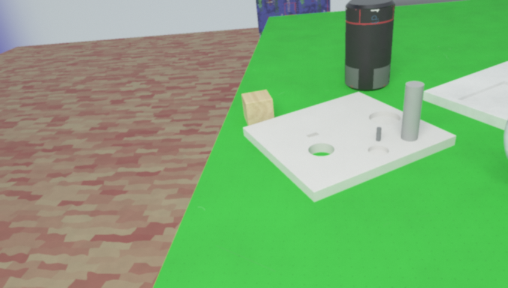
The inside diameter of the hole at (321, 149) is 2.8 cm.
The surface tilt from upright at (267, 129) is 90 deg.
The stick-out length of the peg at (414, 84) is 6.1 cm.
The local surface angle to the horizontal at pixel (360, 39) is 90 deg.
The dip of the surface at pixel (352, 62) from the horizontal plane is 90 deg.
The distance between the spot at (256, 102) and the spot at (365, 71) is 17.4 cm.
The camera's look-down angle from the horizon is 29 deg.
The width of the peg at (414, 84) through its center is 1.7 cm.
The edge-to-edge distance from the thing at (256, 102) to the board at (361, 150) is 0.7 cm.
